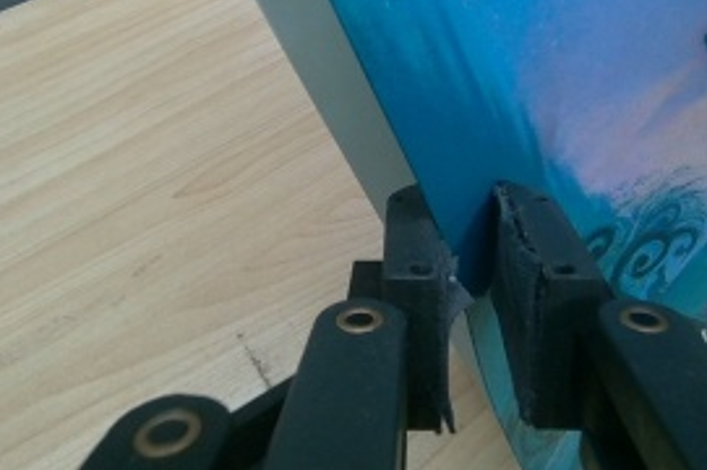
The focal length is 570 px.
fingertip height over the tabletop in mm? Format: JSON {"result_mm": 144}
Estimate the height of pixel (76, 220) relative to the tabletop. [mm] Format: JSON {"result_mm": 0}
